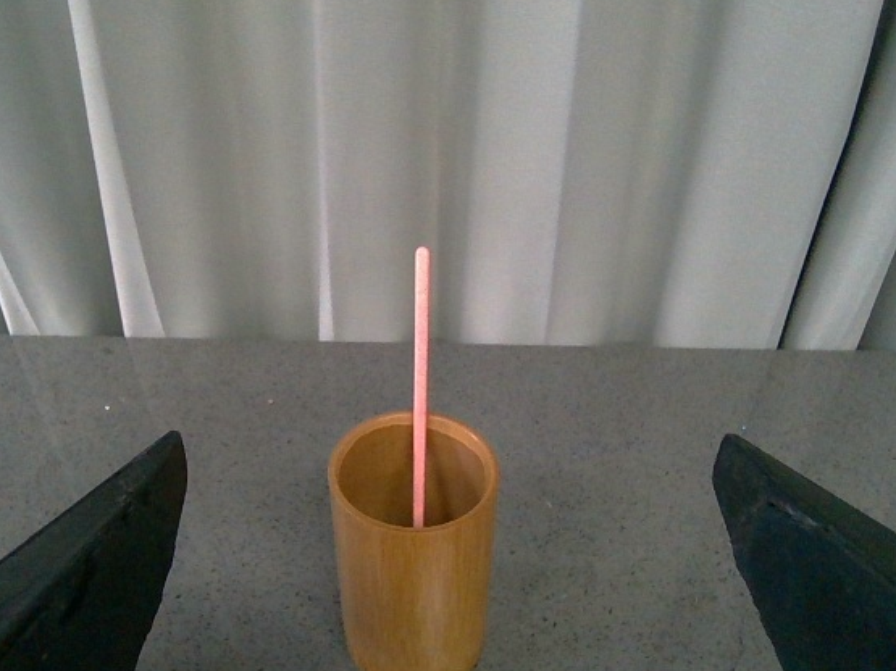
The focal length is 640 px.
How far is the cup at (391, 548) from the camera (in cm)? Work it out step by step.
True size ≈ 7.5 cm
Edge pixels: (336, 548), (491, 548)
Size in pixels = 491 - 336 = 155 px
Depth = focal length * true size / size in pixels = 640 * 7.5 / 155 = 31.0 cm
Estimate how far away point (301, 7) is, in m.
0.514
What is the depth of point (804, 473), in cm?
48.8
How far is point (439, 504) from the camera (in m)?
0.360
